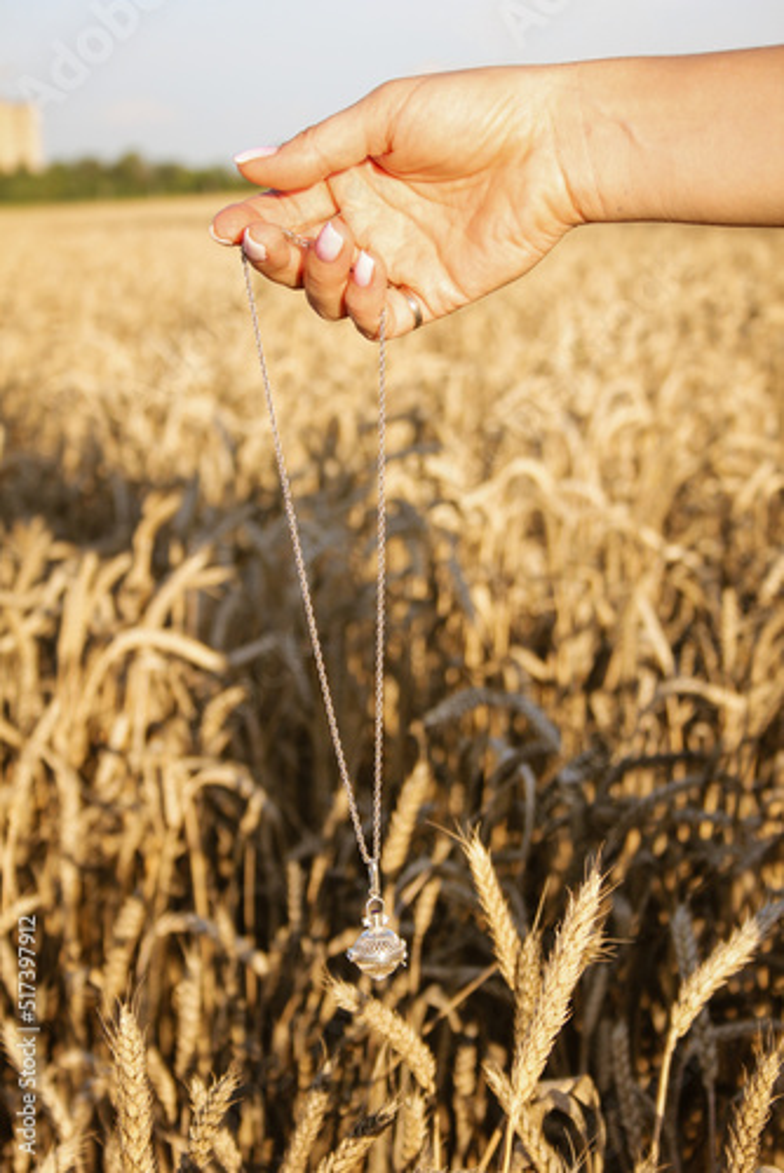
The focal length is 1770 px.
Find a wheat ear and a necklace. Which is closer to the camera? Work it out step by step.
Wheat ear: pixel (559, 981), depth: about 57.4 cm
Necklace: pixel (374, 918), depth: about 64.2 cm
Comparison: 57.4 < 64.2
Closer: wheat ear
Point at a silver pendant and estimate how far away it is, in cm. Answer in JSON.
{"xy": [376, 944], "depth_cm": 62.2}
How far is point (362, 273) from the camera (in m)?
0.783
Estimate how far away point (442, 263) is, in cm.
88.9
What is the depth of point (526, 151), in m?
0.833
